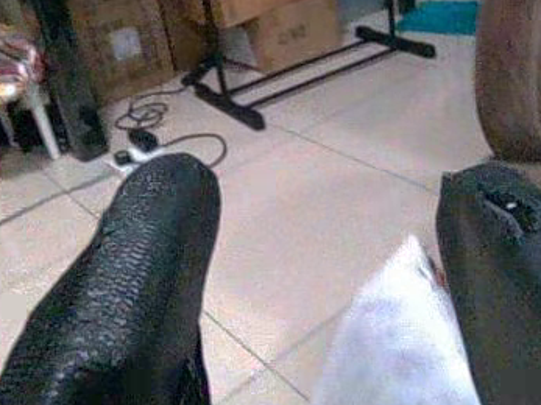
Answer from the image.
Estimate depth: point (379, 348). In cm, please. 62.6 cm
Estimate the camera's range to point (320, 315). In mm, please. 1153 mm
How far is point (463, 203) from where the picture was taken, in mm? 87 mm
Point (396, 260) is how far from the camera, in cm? 70.4 cm
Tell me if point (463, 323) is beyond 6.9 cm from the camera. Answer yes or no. yes
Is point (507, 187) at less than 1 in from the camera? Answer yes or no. no
